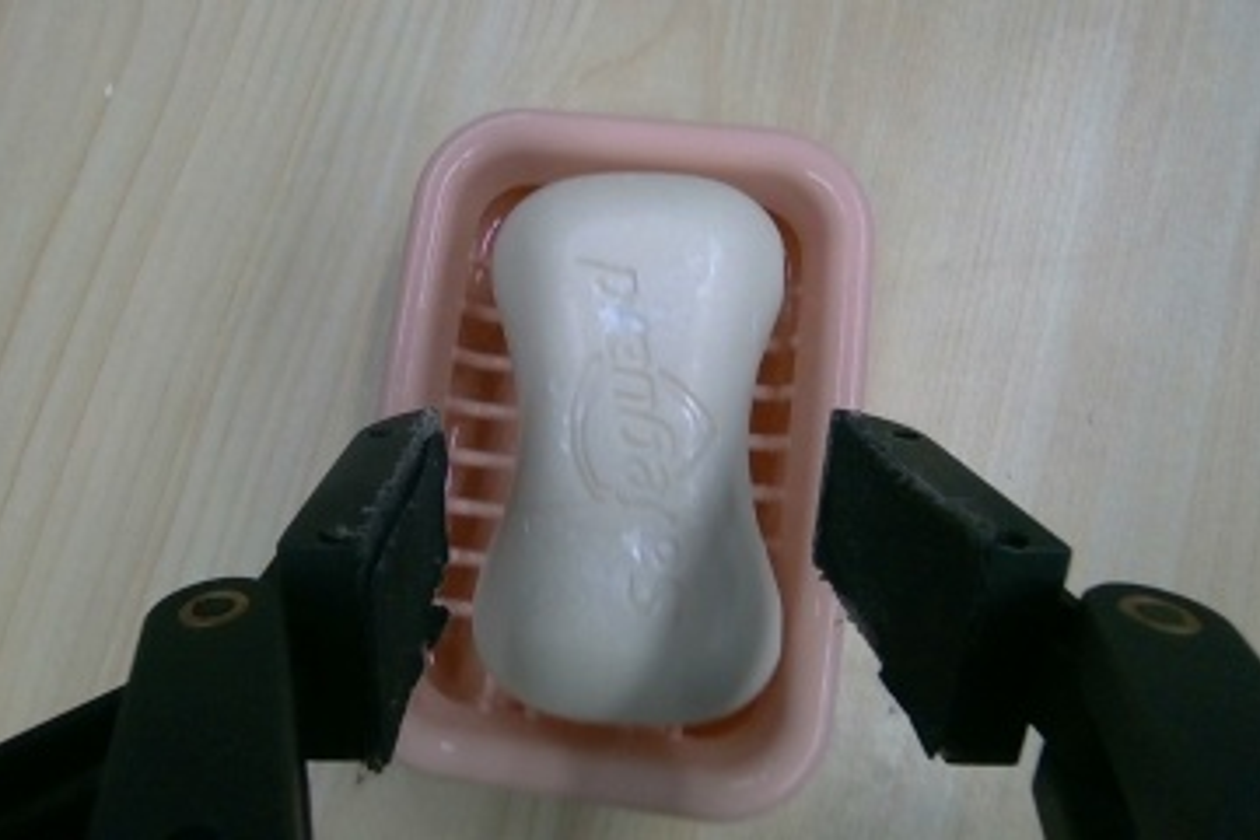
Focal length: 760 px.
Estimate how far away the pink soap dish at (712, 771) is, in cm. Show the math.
True size ≈ 12.1 cm
Opposite edges: (586, 796), (646, 120)
Size in pixels = sqrt((646 - 586)^2 + (796 - 120)^2) = 679 px
Distance = focal length * true size / size in pixels = 760 * 12.1 / 679 = 13.5 cm
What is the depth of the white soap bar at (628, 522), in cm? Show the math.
True size ≈ 8.9 cm
Opposite edges: (627, 722), (632, 176)
Size in pixels = sqrt((632 - 627)^2 + (722 - 176)^2) = 546 px
Distance = focal length * true size / size in pixels = 760 * 8.9 / 546 = 12.4 cm
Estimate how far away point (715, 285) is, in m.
0.122
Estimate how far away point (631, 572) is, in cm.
11.5
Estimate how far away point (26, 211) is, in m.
0.183
